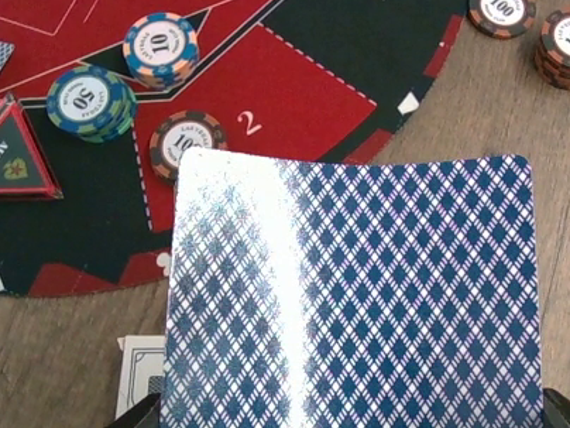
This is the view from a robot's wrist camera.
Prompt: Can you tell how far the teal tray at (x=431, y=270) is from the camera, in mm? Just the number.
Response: Teal tray not found

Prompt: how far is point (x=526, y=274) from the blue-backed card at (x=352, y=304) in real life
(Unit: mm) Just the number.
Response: 28

